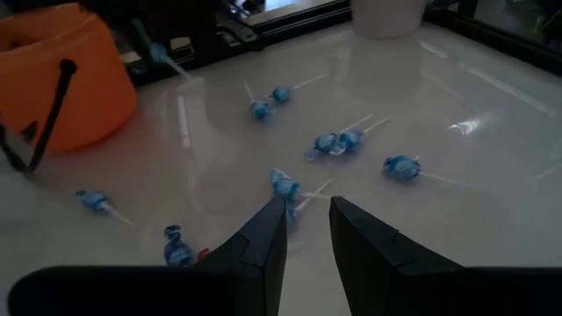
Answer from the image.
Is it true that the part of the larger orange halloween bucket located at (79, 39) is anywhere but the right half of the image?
Yes.
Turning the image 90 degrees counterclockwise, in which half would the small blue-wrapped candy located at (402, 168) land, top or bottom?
Top.
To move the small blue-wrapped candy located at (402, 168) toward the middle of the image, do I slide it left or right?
Left.
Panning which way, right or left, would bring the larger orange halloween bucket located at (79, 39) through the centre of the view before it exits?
Left.
